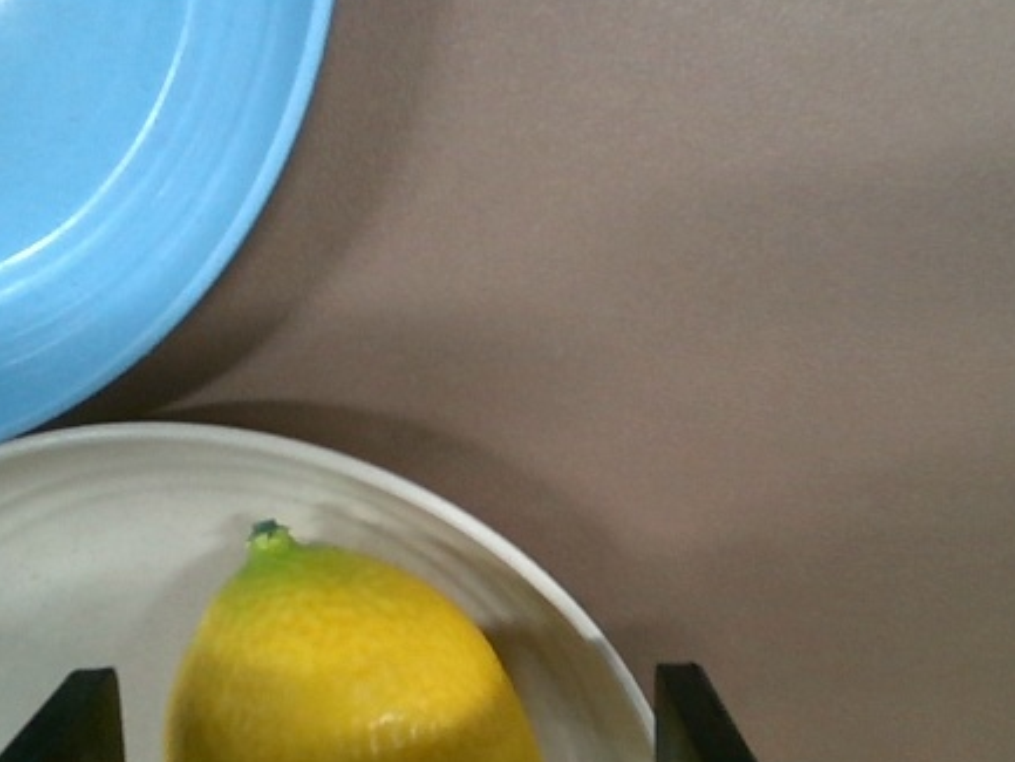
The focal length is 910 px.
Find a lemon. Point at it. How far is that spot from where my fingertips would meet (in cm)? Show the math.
Where the fingertips would meet: at (391, 678), depth ≈ 16.4 cm
Lemon: at (350, 720), depth ≈ 14.1 cm
Ahead = object depth - fingertip depth = 14.1 - 16.4 = -2.3 cm
Right of the fingertips ≈ -0.5 cm
Down from the fingertips ≈ -0.2 cm
Straight-line distance = sqrt(ahead^2 + right^2 + down^2) = sqrt((-2.3)^2 + (-0.5)^2 + (-0.2)^2) = 2.4 cm
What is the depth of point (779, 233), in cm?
16.5
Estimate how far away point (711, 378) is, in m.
0.17
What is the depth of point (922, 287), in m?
0.17
